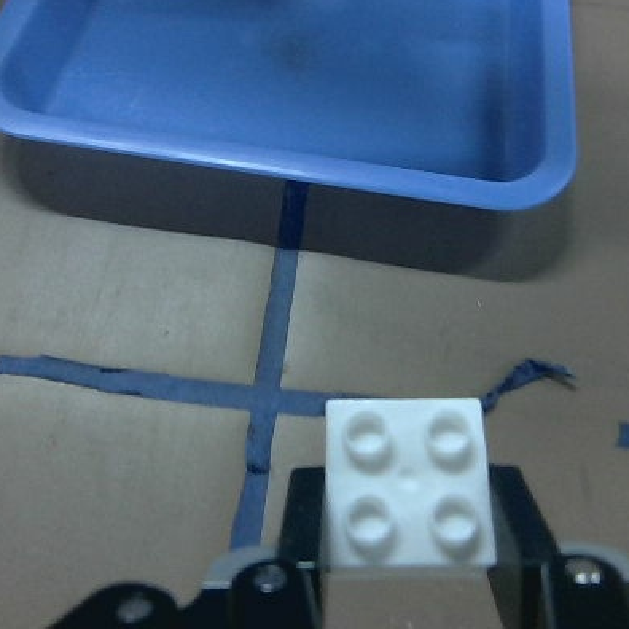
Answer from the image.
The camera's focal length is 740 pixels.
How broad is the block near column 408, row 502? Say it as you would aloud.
Three centimetres.
